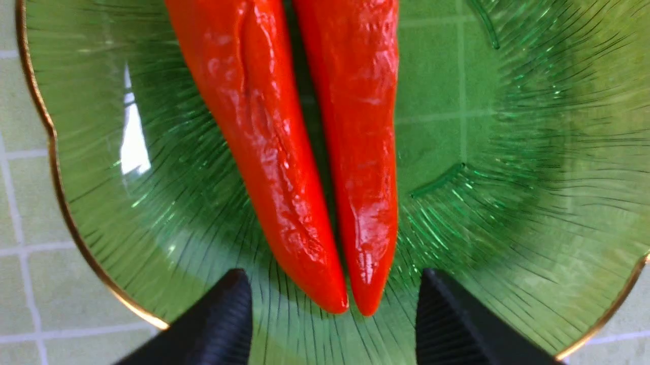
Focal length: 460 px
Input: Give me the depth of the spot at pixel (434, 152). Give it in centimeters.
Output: Around 19.8 cm.
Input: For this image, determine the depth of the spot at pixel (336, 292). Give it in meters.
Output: Roughly 0.180 m from the viewpoint.
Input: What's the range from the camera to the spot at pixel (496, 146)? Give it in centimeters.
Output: It's 20.0 cm away.
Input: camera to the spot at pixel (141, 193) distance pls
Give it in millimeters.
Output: 178 mm from the camera.
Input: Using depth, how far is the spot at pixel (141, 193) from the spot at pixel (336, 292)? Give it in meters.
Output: roughly 0.085 m
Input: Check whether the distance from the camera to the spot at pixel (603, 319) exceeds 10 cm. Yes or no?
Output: yes
